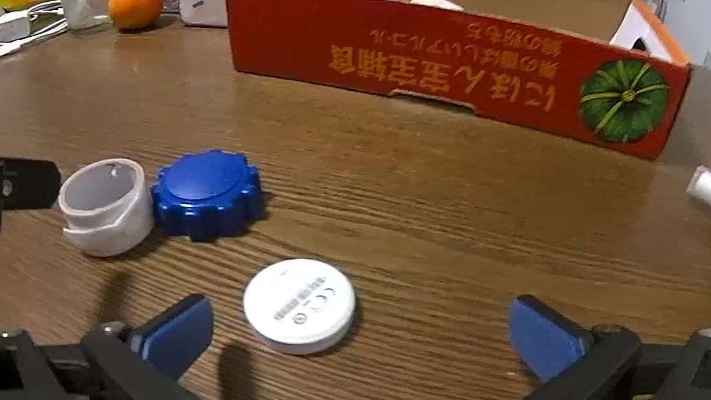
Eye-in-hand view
[request] Would a depth camera at this viewpoint give the orange fruit at pixel column 136, row 4 a lesser depth reading than the white round disc?
[reply] no
[request] From the viewpoint of someone looking back toward the camera, is the white round disc right of the orange fruit at pixel column 136, row 4?
[reply] no
[request] Which direction, right or left, must x grow across the image so that the white round disc gets a larger x than the orange fruit at pixel column 136, row 4?
[reply] right
[request] If the gripper traveled in a straight line from the camera to each object, which trip would be shorter, the white round disc or the orange fruit at pixel column 136, row 4?
[reply] the white round disc
[request] Which of the white round disc or the orange fruit at pixel column 136, row 4 survives longer if the picture is cropped upward from its bottom?
[reply] the orange fruit
